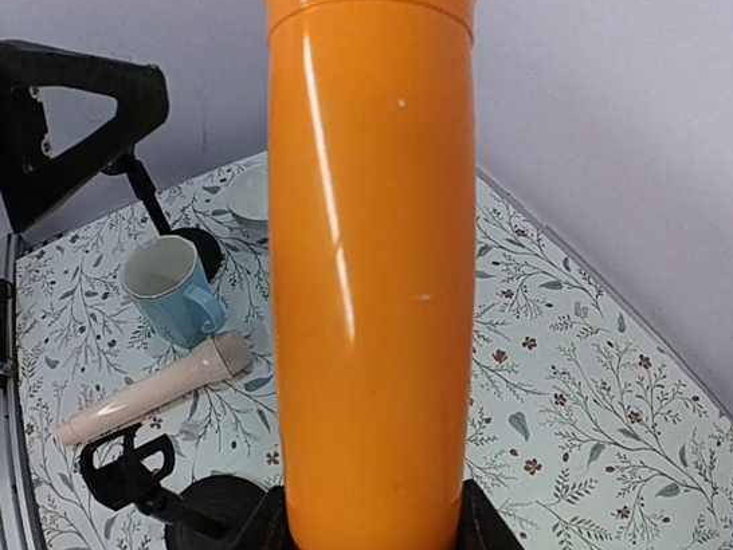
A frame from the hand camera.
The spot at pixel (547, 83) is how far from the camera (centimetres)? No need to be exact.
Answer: 51 centimetres
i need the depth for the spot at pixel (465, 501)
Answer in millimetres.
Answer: 81 millimetres
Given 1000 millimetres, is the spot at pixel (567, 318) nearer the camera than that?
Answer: Yes
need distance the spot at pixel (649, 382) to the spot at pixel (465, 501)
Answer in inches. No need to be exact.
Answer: 19 inches
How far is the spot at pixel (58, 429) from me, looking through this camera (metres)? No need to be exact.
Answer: 0.39 metres
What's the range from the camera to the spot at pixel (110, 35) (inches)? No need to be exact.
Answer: 21 inches
